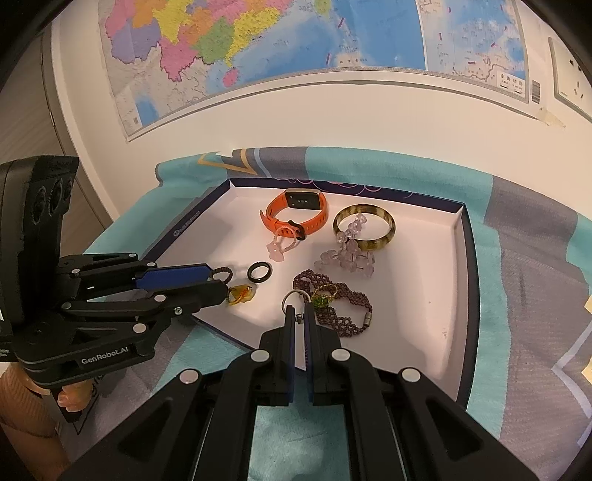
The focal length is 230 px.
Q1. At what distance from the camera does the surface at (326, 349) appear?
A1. 86 mm.

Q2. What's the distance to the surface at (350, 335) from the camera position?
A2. 146 mm.

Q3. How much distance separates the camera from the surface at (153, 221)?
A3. 333 mm.

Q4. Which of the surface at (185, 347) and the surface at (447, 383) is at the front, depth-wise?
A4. The surface at (447, 383).

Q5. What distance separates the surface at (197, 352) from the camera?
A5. 158 mm.

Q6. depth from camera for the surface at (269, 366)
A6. 76 mm.

